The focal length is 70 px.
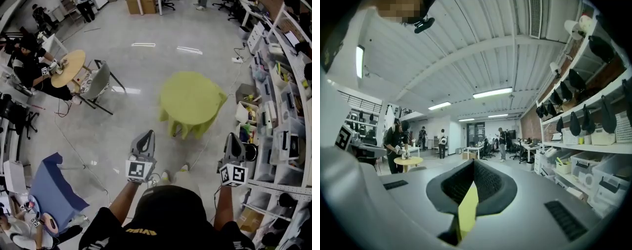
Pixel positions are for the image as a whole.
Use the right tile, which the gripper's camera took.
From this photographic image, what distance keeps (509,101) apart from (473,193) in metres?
3.751

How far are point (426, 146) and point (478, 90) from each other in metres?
5.364

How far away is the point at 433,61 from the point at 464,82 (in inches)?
42.81

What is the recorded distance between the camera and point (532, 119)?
10.468ft

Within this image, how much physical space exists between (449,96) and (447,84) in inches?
29.94

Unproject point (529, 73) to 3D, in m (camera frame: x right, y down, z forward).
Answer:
(1.524, -1.459, 1.614)

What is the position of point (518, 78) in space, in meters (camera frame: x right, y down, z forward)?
(1.307, -1.410, 1.909)

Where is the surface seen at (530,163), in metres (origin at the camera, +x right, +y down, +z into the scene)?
(1.881, 1.332, 2.124)

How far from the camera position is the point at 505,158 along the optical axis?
369.8cm

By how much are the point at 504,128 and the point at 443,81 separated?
481.5 centimetres

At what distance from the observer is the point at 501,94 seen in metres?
2.792

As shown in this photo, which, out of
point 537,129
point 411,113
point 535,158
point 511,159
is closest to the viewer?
point 535,158

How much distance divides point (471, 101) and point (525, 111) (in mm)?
3021

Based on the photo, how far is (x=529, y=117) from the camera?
3541 millimetres

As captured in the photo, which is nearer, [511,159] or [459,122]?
[511,159]

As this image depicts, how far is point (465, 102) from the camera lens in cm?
343.6

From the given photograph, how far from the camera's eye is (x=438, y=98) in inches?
115.63

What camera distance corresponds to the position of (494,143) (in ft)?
14.555

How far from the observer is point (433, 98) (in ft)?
9.476

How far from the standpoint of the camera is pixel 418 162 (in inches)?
42.74

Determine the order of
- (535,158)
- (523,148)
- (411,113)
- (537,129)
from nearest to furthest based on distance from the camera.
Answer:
(535,158) → (537,129) → (523,148) → (411,113)

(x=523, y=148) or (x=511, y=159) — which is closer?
(x=523, y=148)

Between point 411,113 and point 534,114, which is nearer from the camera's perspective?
point 534,114
